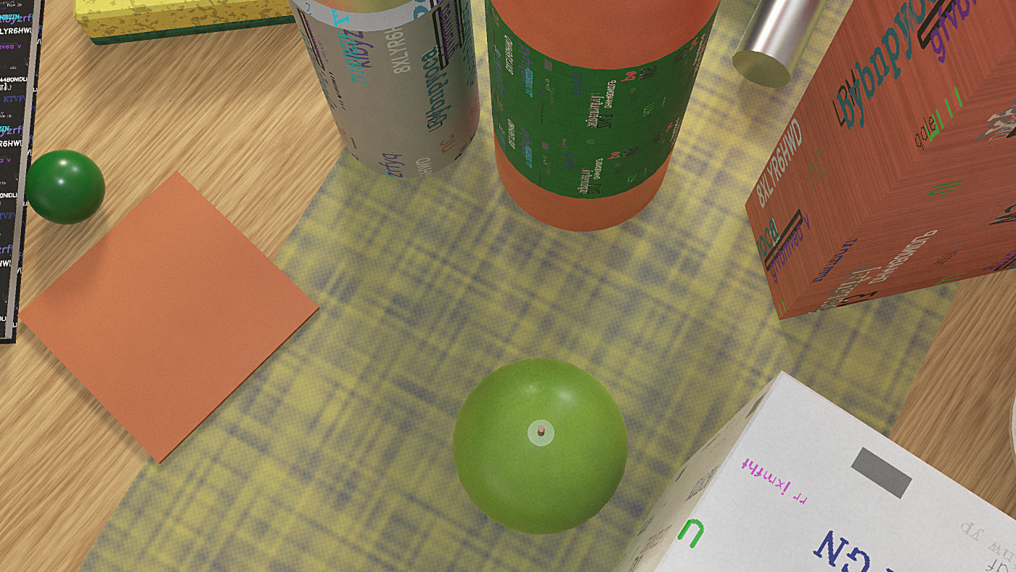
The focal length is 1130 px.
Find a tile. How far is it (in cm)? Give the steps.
Location: (168, 315)
Edges: (89, 389), (245, 237)
Size in pixels = √((245 - 89)² + (389 - 237)²) = 218 px
Physical size ≈ 8.9 cm
Distance from the camera = focal length × physical size / size in pixels = 1130 × 8.9 / 218 = 46.1 cm
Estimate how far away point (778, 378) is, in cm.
26.6
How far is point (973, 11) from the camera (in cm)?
25.8
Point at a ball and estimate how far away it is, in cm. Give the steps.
Location: (64, 186)
Edges: (37, 158), (92, 214)
Size in pixels = √((92 - 37)² + (214 - 158)²) = 78 px
Physical size ≈ 3.1 cm
Distance from the camera = focal length × physical size / size in pixels = 1130 × 3.1 / 78 = 44.9 cm
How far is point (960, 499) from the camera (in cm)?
25.7
